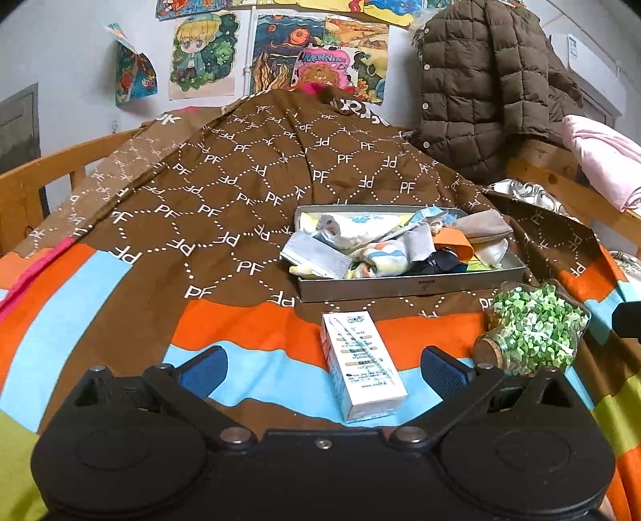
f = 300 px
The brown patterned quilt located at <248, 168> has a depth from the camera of five hundred fifty millimetres.
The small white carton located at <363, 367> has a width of sixty-one millimetres.
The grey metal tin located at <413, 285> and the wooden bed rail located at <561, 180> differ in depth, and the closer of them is the grey metal tin.
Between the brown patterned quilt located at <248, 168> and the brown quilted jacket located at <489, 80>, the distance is seven hundred forty-seven millimetres.
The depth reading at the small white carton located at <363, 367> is two hundred sixty-eight millimetres.
